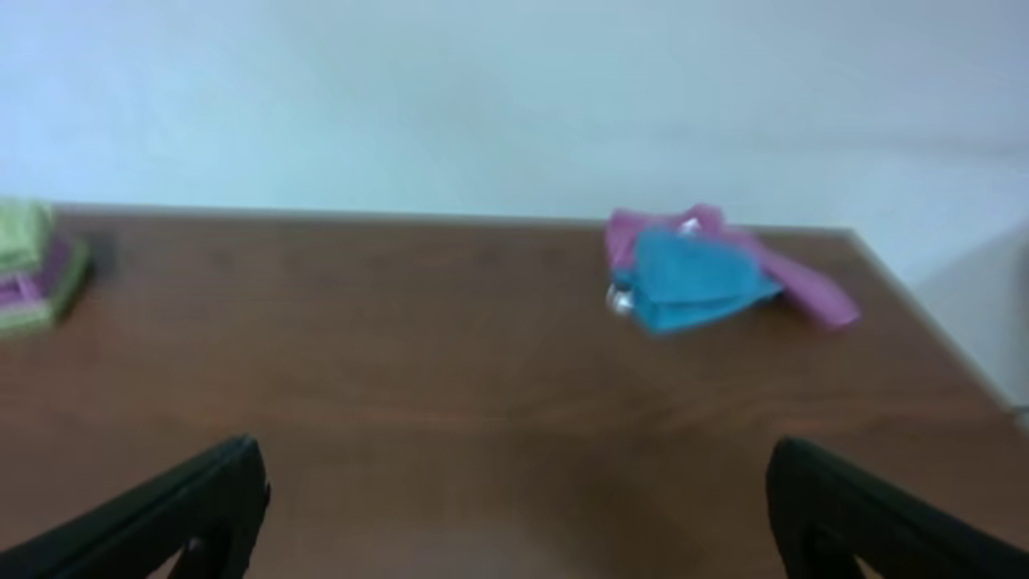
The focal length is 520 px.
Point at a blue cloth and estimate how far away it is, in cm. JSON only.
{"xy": [695, 280], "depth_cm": 58.6}
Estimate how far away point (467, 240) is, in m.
0.706
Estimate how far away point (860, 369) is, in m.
0.559
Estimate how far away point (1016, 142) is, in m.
0.714
